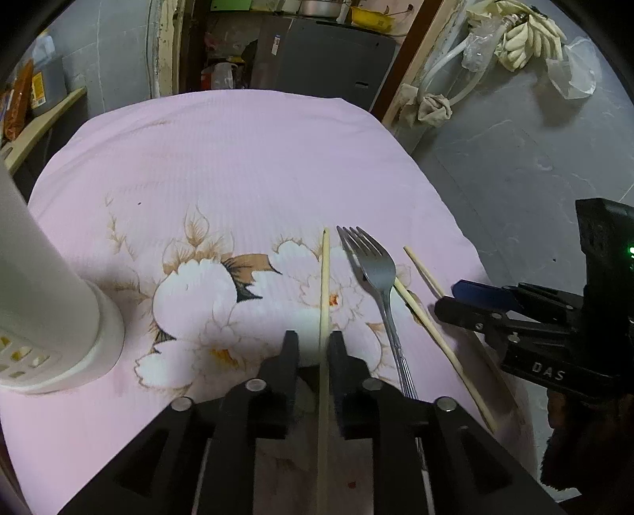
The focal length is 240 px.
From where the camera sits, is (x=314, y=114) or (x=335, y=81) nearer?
(x=314, y=114)

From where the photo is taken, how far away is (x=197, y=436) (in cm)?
5.9

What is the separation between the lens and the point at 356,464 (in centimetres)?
10.1

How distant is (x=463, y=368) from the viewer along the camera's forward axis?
0.145 m

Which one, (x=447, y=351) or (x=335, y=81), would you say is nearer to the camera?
(x=447, y=351)

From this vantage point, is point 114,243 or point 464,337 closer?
point 114,243

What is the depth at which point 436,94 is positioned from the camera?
1.730ft

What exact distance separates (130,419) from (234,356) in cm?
7.4

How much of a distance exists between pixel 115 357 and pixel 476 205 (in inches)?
31.98

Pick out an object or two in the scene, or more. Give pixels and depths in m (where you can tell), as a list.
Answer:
- white perforated utensil holder (47, 309)
- steel fork (377, 277): 0.149 m
- pink cloth (237, 158): 0.189 m

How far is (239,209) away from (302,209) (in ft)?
0.157

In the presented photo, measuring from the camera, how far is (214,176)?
173 millimetres

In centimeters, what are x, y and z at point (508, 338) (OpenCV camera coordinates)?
(10.8, 3.4, 9.9)

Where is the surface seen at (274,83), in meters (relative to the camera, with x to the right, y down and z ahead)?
(-0.159, -0.788, 0.758)

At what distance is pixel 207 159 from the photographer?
17.8 centimetres

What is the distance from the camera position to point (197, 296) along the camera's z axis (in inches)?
4.96

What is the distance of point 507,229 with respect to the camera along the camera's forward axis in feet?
1.640

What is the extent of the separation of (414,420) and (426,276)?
5.66 inches
